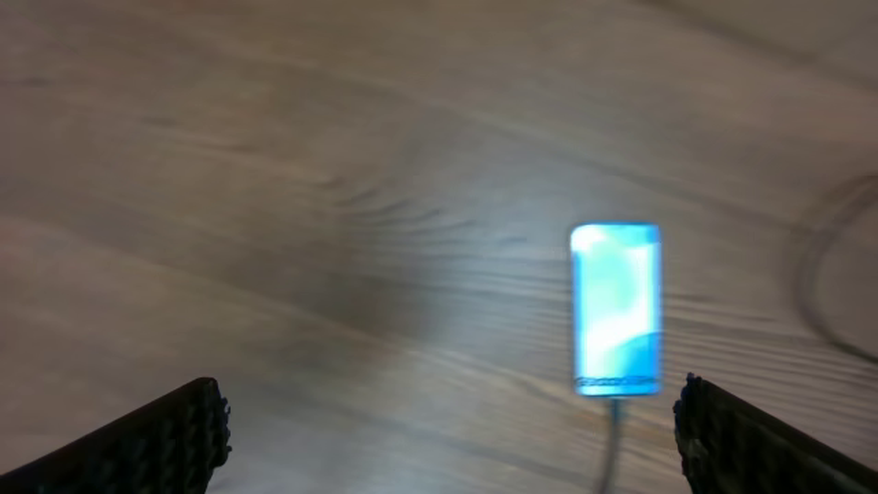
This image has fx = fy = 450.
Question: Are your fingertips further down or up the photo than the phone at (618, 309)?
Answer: Down

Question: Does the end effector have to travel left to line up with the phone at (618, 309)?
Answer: No

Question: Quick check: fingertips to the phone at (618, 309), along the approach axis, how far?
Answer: 27.0 centimetres

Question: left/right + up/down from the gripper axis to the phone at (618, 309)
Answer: Right by 16.3 centimetres and down by 15.7 centimetres

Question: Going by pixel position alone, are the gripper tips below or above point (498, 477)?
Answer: Above

